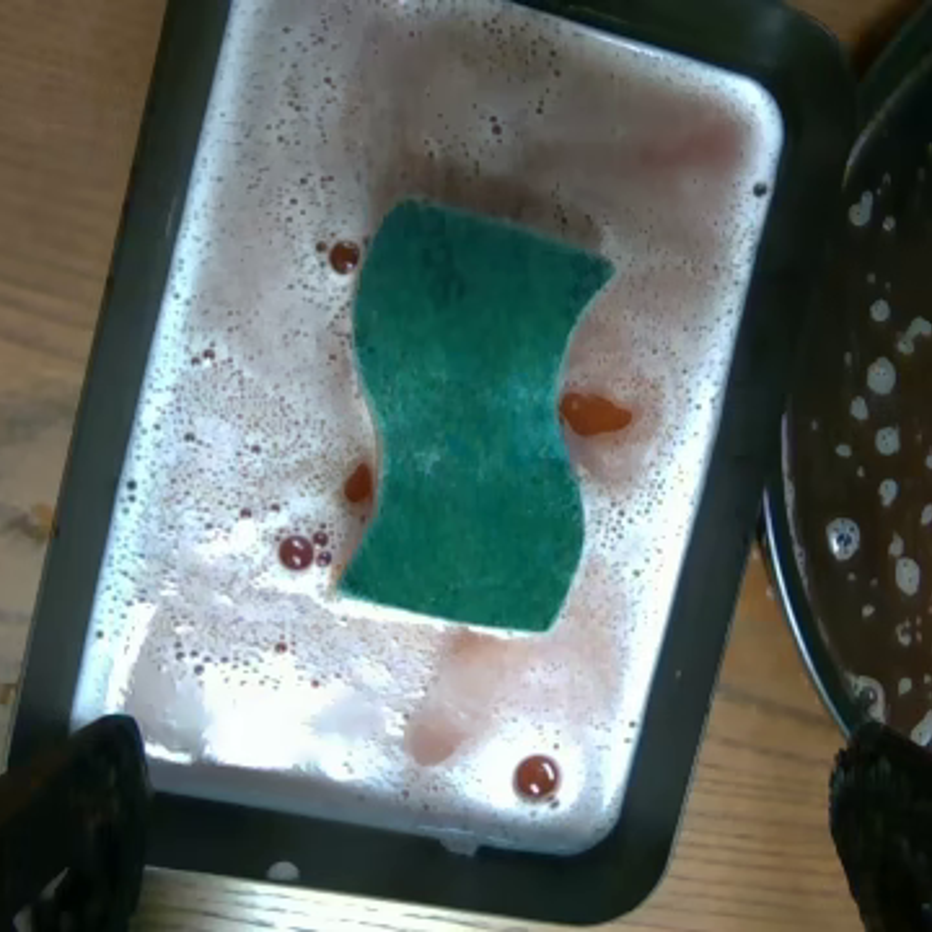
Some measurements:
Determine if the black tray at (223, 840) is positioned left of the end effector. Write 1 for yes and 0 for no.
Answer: 1
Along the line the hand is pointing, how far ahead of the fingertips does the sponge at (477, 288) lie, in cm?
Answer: ~16.1 cm
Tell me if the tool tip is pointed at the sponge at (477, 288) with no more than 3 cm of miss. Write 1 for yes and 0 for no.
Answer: 1
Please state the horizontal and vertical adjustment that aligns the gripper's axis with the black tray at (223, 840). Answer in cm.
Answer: left by 7.8 cm, then down by 13.4 cm
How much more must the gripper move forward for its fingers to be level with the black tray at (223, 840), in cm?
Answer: ~10.2 cm
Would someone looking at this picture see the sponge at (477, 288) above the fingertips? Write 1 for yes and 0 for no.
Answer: 1
